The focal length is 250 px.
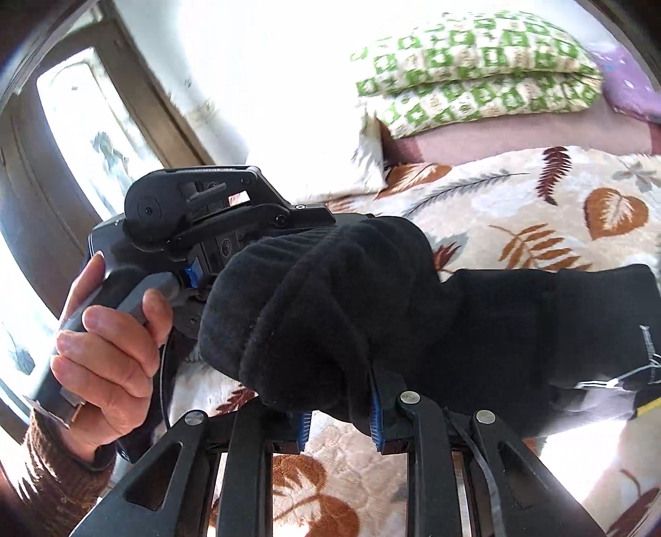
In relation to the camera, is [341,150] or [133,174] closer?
[341,150]

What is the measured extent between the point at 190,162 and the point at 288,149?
2.465 feet

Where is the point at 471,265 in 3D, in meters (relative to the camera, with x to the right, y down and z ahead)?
(0.148, -0.019, 0.253)

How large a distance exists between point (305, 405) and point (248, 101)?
45.63 inches

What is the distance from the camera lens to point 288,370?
7.9 cm

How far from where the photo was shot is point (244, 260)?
0.287 ft

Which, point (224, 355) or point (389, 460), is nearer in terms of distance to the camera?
point (224, 355)

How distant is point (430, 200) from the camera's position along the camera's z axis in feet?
1.265

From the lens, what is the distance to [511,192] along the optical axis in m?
0.302

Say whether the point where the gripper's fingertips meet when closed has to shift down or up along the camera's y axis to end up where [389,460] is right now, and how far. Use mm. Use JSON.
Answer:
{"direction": "down", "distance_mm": 95}

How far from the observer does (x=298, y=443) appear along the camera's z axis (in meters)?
0.068

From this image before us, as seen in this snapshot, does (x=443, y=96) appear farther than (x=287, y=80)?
No

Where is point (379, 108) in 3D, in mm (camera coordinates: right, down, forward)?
(89, -367, 435)

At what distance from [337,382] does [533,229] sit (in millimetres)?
299

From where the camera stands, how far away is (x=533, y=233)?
234 millimetres

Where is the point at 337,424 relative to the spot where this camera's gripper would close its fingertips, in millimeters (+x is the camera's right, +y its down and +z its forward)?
(-1, 85, 65)

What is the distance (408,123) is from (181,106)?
1150 mm

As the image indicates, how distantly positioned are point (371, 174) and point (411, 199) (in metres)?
0.108

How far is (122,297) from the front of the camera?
4.04 inches

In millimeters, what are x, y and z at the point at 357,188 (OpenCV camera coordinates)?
(41, -191, 486)

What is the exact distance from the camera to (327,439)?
18.7 centimetres

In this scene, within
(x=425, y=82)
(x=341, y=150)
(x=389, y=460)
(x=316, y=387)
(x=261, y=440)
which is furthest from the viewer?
(x=341, y=150)

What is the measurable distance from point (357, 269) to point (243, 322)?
0.051 meters

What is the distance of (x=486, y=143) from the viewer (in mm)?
395

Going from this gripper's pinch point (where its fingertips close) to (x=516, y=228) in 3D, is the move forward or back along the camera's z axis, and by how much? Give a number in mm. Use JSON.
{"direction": "forward", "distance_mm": 124}

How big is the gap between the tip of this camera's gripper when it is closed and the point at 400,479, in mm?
111

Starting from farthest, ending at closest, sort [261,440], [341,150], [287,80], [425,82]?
[287,80]
[341,150]
[425,82]
[261,440]
